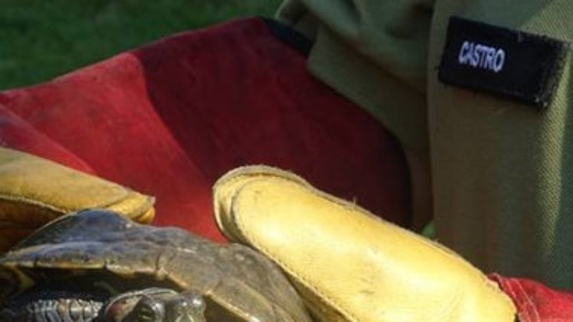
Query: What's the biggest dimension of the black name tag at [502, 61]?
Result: approximately 2.3 in
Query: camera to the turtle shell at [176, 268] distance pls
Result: approximately 36.2 in
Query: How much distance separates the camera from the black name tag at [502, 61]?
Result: approximately 41.2 in
